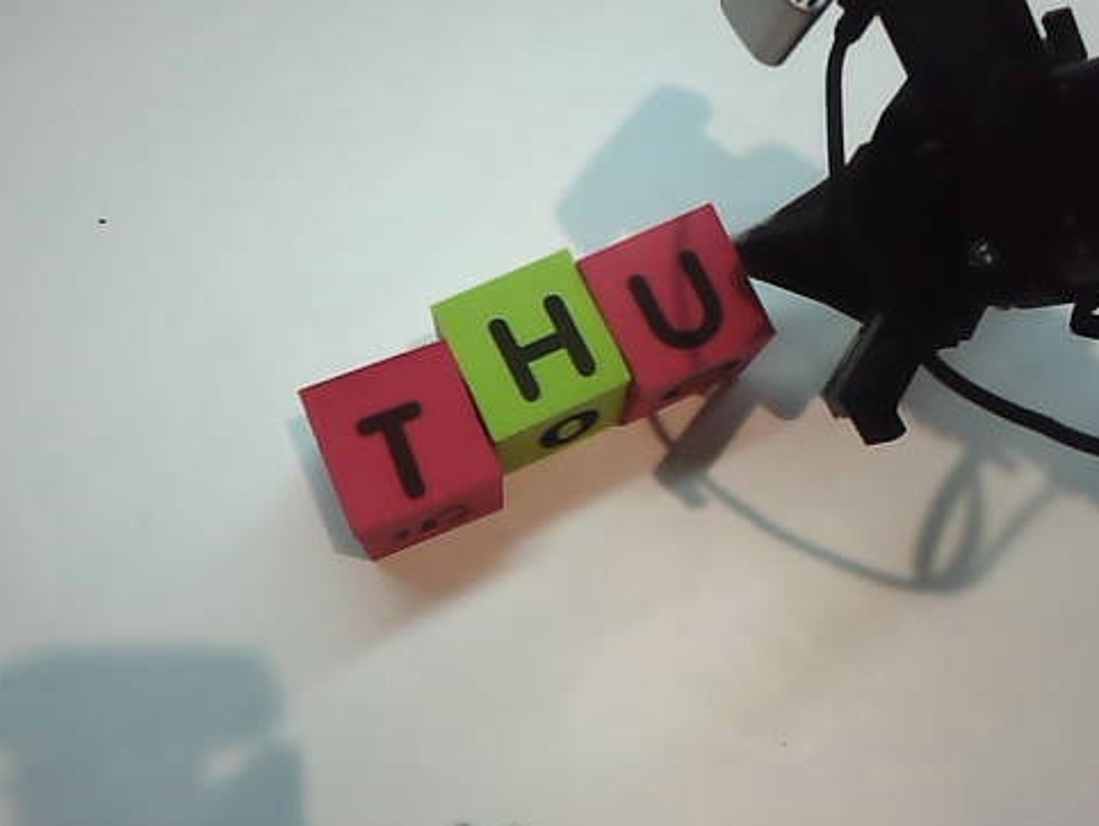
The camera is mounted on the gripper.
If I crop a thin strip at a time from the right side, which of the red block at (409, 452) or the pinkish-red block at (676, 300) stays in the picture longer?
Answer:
The red block
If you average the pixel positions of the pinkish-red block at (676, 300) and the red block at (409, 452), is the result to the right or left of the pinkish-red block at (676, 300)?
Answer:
Left
